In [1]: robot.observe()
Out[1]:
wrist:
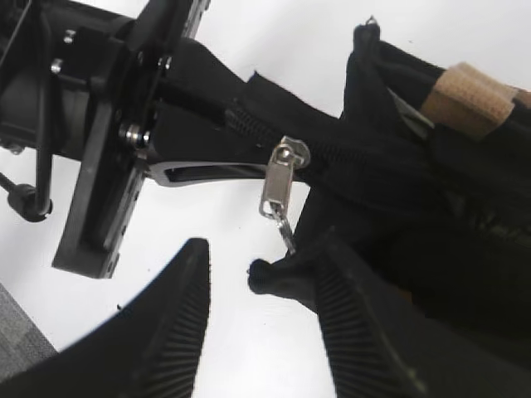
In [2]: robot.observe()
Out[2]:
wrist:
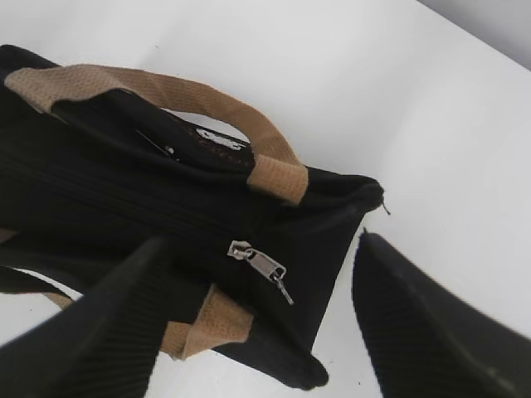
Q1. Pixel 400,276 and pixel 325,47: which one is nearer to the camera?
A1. pixel 400,276

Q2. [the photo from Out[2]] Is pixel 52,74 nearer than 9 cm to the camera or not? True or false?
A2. false

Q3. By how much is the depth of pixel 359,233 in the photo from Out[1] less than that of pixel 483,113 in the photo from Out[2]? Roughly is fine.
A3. 20 cm

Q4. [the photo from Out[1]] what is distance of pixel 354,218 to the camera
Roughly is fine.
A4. 16 cm

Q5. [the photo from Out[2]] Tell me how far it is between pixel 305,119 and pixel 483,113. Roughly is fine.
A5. 15 cm

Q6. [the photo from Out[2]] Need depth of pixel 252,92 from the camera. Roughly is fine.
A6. 37 cm

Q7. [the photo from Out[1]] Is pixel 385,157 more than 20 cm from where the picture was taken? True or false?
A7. false

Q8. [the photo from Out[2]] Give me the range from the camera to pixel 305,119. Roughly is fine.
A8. 36 cm

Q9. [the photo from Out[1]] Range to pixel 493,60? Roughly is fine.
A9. 31 cm

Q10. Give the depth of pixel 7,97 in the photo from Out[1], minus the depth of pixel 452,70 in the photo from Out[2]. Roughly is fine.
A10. -22 cm

